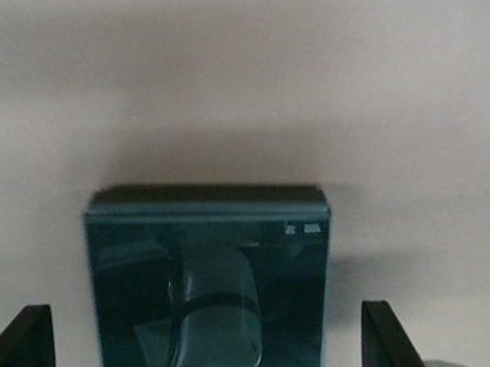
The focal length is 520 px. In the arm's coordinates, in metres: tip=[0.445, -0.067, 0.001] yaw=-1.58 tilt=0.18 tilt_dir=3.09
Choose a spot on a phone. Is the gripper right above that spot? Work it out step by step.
Phone: at (205, 257)
Where the gripper would land: (207, 312)
Error right in the picture ~ 0.001 m
Error up in the picture ~ 0.024 m
Picture right, in the arm's axes = (cos(yaw), sin(yaw)) = (cos(-1.58), sin(-1.58)) = (-0.009, -1.000)
Picture up, in the arm's axes = (-sin(yaw), cos(yaw)) = (1.000, -0.009)
Move = error right * picture right + error up * picture up = 0.001 * (-0.009, -1.000) + 0.024 * (1.000, -0.009) = (0.024, -0.001) m
New position = tip + move = (0.445, -0.067) + (0.024, -0.001) = (0.469, -0.068) m
Length of the move = sqrt(0.024**2 + (-0.001)**2) = 0.024 m
Lined up (within 0.02 m)? 0.024 >= 0.02, so no
